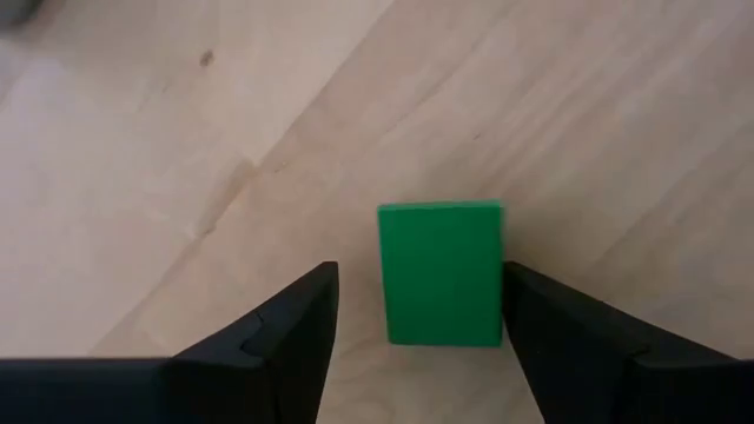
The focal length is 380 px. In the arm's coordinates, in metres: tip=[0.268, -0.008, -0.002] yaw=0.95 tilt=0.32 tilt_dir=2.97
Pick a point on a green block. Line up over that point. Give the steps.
Green block: pixel (441, 245)
Spot straight below the gripper: (415, 282)
Error right in the picture ~ 0.007 m
Error up in the picture ~ 0.012 m
Picture right, in the arm's axes = (cos(yaw), sin(yaw)) = (cos(0.95), sin(0.95)) = (0.582, 0.813)
Picture up, in the arm's axes = (-sin(yaw), cos(yaw)) = (-0.813, 0.582)
Move = error right * picture right + error up * picture up = 0.007 * (0.582, 0.813) + 0.012 * (-0.813, 0.582) = (-0.006, 0.013) m
New position = tip + move = (0.268, -0.008) + (-0.006, 0.013) = (0.262, 0.005) m
Length of the move = sqrt((-0.006)**2 + 0.013**2) = 0.014 m
Lined up to begin with (within 0.02 m)? 0.014 < 0.02, so yes
